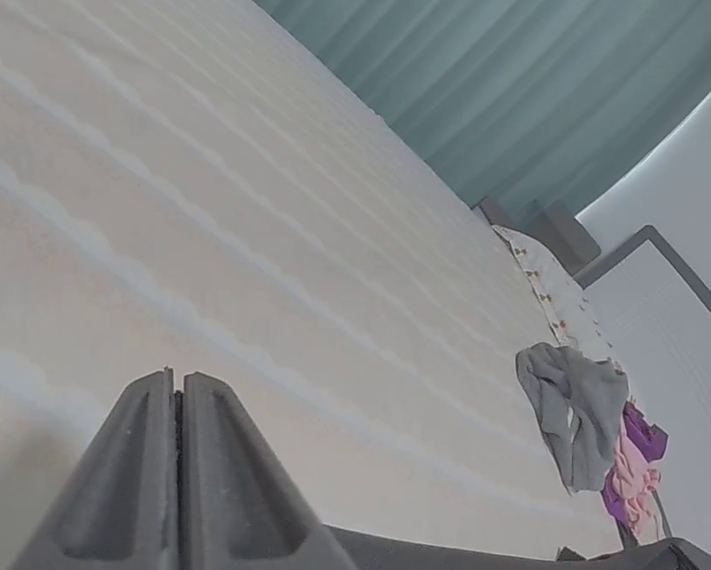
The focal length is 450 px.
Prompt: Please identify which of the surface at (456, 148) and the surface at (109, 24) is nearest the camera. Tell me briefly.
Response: The surface at (109, 24), by the look of it.

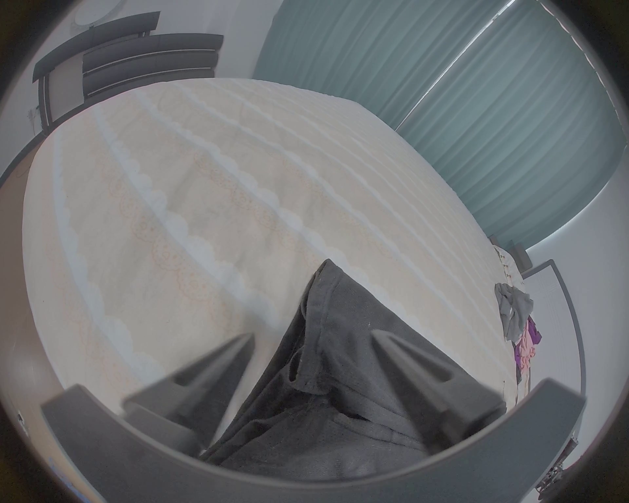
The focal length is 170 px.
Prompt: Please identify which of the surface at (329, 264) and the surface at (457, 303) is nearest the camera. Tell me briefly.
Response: The surface at (329, 264), by the look of it.

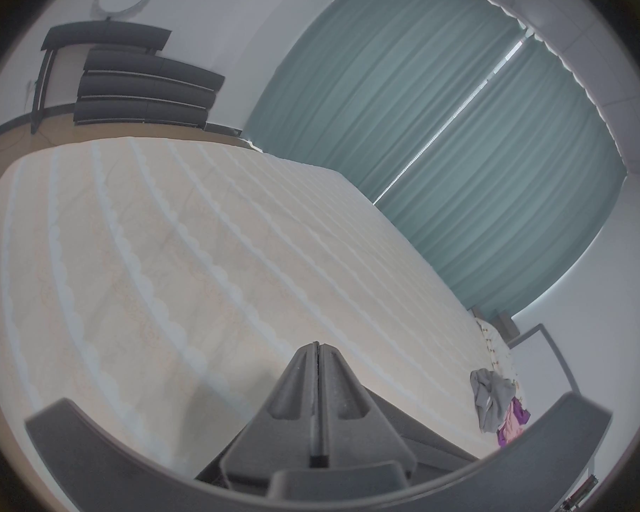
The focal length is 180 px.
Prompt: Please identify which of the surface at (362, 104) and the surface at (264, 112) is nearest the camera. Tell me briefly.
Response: The surface at (362, 104), by the look of it.

